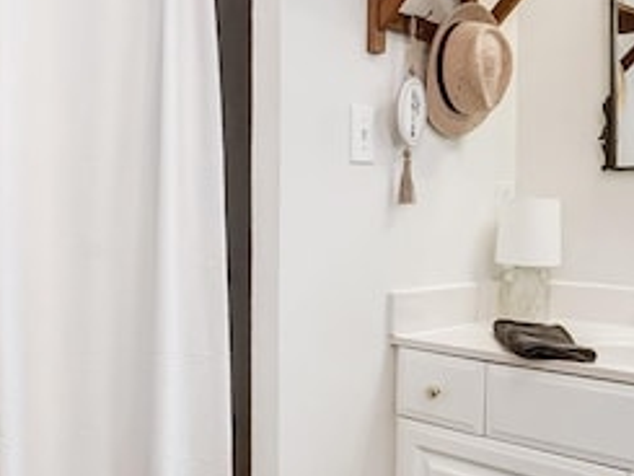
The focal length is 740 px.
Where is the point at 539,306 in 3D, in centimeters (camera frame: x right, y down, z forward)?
(60, 19, 206)

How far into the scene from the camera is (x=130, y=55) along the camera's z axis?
5.04ft

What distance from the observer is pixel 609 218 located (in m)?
2.10

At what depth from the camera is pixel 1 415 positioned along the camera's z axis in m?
1.50

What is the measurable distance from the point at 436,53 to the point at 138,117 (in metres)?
0.78

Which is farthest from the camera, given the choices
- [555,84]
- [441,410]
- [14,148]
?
[555,84]

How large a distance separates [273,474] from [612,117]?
1.31 metres

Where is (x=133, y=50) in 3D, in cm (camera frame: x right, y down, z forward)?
(-39, -39, 153)

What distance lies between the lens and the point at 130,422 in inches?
62.0

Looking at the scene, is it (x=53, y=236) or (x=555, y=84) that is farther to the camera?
(x=555, y=84)

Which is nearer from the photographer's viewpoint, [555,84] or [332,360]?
[332,360]

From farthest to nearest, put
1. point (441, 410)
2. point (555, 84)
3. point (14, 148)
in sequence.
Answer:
point (555, 84)
point (441, 410)
point (14, 148)

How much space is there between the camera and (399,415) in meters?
1.86

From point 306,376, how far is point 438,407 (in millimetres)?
357

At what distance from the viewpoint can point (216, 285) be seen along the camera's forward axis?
61.2 inches

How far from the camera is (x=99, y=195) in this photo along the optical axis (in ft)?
5.08

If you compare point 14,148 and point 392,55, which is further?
point 392,55

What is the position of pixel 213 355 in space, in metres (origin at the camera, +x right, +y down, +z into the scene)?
(-0.22, 0.25, 1.56)

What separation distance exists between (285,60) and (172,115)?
0.87 feet

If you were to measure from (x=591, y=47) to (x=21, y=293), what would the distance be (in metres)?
1.63

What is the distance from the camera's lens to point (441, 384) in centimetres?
178

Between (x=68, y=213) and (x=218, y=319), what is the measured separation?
39cm

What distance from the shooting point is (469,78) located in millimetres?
1854
